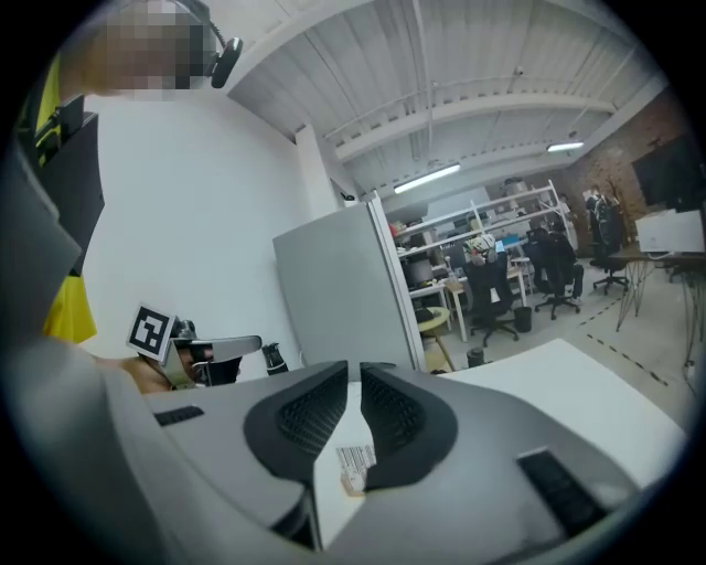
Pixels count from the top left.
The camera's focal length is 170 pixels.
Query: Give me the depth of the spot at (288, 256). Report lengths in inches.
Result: Around 29.7 inches
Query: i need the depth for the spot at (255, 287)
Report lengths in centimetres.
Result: Around 73.8 centimetres
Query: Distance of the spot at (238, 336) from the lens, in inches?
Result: Around 23.2 inches
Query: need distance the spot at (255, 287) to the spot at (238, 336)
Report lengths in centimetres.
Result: Around 24.5 centimetres
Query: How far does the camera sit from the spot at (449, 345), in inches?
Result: Around 75.9 inches
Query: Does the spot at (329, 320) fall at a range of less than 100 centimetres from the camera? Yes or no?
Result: Yes
